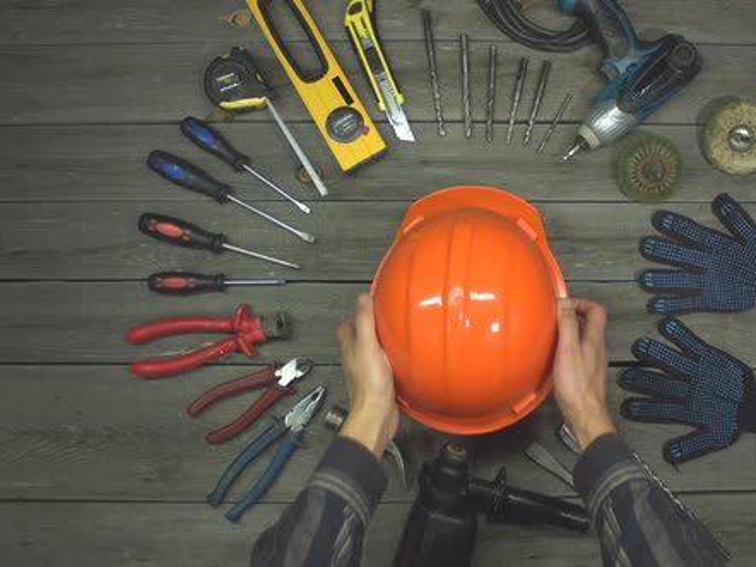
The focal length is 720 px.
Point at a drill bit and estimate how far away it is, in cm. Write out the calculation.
Position in the image: (433, 72)
Edge pixels: (425, 11), (442, 135)
Apparent size = √((442 - 425)² + (135 - 11)²) = 125 px
True size ≈ 17.6 cm
Distance = focal length × true size / apparent size = 720 × 17.6 / 125 = 101.4 cm
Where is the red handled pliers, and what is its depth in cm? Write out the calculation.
Position in the image: (207, 325)
Edge pixels: (130, 366), (289, 323)
Apparent size = √((289 - 130)² + (366 - 323)²) = 165 px
True size ≈ 21.0 cm
Distance = focal length × true size / apparent size = 720 × 21.0 / 165 = 91.6 cm
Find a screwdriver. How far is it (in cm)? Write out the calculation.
Position in the image: (207, 185)
Edge pixels: (147, 156), (315, 239)
Apparent size = √((315 - 147)² + (239 - 156)²) = 187 px
True size ≈ 24.8 cm
Distance = focal length × true size / apparent size = 720 × 24.8 / 187 = 95.5 cm
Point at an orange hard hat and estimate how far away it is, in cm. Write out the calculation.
Position in the image: (469, 309)
Edge pixels: (469, 187), (469, 432)
Apparent size = 432 - 187 = 245 px
True size ≈ 26.1 cm
Distance = focal length × true size / apparent size = 720 × 26.1 / 245 = 76.7 cm
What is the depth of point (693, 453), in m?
0.939
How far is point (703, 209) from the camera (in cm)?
98.7
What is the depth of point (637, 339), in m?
0.963
